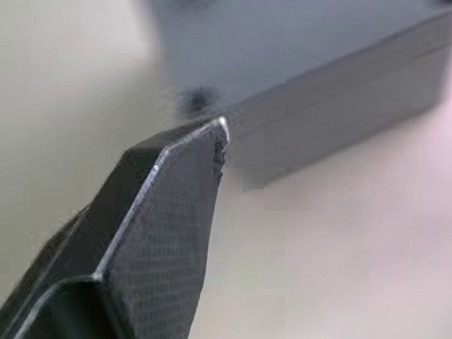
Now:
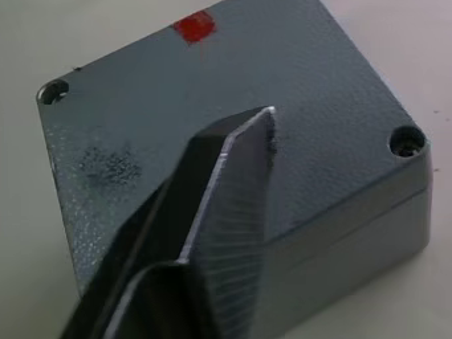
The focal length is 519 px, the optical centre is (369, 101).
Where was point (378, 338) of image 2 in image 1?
[410, 165]
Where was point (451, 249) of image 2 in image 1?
out of view
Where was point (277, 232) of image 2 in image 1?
[351, 55]
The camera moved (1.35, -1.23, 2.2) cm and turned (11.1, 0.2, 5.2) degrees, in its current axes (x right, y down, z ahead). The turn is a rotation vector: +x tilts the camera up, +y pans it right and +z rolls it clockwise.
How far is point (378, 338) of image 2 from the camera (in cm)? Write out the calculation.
In image 1: (410, 165)
Lens distortion: small
Corrected for the turn = (410, 165) rotated by (-11.1, -0.2, -5.2) degrees = (420, 267)
Parallax in y = 267 − 338 = -71 px
Pixels from centre = 267 − 101 = 166 px
Depth = (focal length × move down − pixels from centre × move ahead) ÷ parallax = (519 × (-1.23) − 166 × 2.2) ÷ (-71) = (-638.37 − 365.2) ÷ (-71) = -1003.57 ÷ (-71) = 14.1 cm
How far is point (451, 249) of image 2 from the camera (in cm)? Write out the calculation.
In image 1: out of view, so can't triangulate
Estimated depth ≈ 14.7 cm
